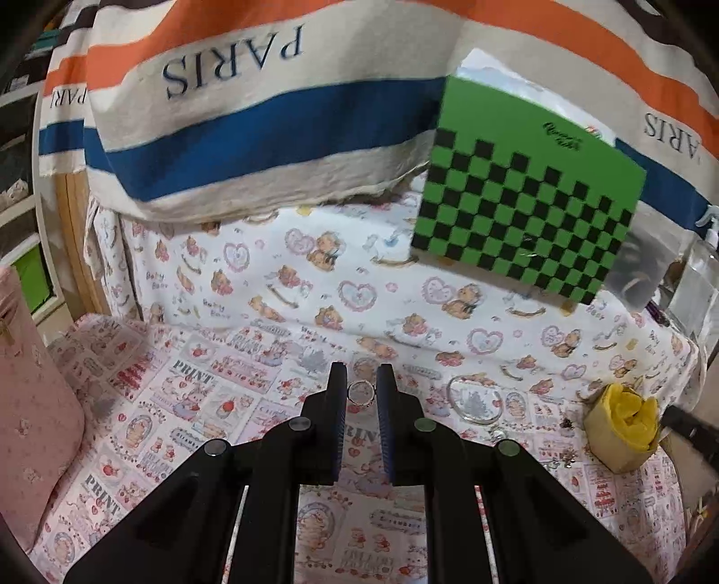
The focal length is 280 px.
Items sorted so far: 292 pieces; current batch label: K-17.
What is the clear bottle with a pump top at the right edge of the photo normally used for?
Dispensing liquid

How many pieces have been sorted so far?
A total of 292 pieces have been sorted so far.

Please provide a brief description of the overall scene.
A gripper with dark jaws is positioned over a surface covered with a pale, patterned fabric, with several small metallic items lying on it. Behind it are a striped cloth bearing upside-down lettering and a green item with a black checkered pattern. A pink, soft-looking object stands at the left, and a beige container with yellow contents is at the right.

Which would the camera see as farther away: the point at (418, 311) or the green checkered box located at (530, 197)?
It's the point at (418, 311).

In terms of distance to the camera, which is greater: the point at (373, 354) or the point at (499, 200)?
The point at (373, 354) lies farther out.

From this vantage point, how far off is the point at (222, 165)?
The depth is 0.198 meters.

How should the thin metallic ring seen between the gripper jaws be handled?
Grip it lightly to avoid bending it.

